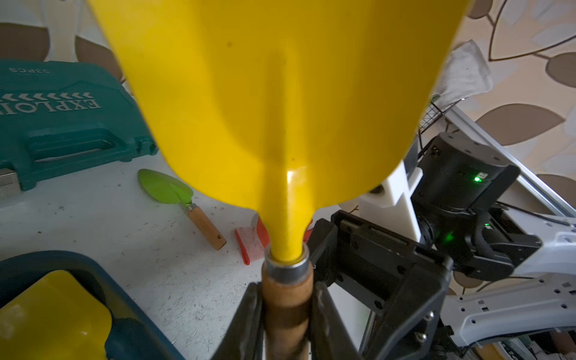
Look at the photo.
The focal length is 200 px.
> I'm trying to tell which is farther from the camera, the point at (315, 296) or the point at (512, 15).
The point at (512, 15)
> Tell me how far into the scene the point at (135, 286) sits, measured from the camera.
Approximately 10.4 inches
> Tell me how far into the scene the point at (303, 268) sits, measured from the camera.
Approximately 3.0 inches
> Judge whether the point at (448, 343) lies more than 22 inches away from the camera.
No
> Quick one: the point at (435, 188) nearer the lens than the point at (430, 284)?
No
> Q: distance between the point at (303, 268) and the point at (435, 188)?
Approximately 7.0 inches
